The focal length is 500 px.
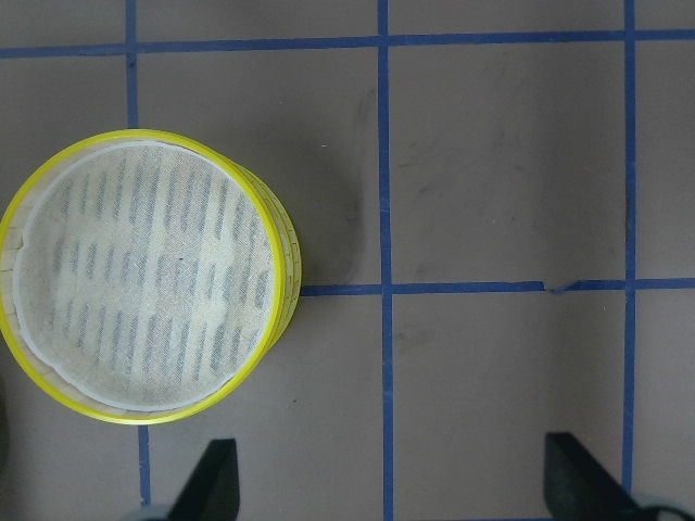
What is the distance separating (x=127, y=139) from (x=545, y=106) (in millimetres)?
372

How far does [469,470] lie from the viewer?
19.61 inches

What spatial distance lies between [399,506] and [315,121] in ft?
1.277

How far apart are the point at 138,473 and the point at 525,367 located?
1.311 ft

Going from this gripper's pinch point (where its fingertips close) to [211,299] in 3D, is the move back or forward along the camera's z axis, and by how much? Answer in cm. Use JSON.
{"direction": "forward", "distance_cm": 24.6}

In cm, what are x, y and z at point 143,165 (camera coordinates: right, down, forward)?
(-16.5, -7.2, 39.3)

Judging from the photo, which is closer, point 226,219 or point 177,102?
point 226,219

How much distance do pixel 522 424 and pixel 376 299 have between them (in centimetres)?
19.1

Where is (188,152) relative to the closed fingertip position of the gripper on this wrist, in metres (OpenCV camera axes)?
(-0.140, -0.142, 0.232)

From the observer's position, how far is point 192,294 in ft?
1.331

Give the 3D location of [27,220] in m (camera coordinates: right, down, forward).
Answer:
(-0.246, -0.027, 0.377)

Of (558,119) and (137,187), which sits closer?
(137,187)

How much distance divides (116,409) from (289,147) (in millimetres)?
274

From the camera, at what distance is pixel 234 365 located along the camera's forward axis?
40.7 cm

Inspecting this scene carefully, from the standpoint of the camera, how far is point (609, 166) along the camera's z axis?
48.2 cm

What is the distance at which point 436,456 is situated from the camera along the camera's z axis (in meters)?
0.498

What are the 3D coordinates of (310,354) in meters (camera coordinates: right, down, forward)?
(-0.043, 0.096, 0.494)

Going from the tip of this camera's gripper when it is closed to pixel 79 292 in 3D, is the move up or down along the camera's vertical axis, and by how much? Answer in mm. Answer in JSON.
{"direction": "up", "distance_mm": 31}

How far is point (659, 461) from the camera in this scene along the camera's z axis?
49.6 centimetres

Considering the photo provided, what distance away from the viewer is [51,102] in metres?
0.484

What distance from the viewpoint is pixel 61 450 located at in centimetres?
50.2

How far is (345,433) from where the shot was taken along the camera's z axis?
1.632 ft

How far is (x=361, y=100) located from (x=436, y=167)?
3.80 inches

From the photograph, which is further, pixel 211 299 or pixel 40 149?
pixel 40 149

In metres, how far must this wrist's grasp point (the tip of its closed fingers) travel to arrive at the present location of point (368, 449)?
0.363
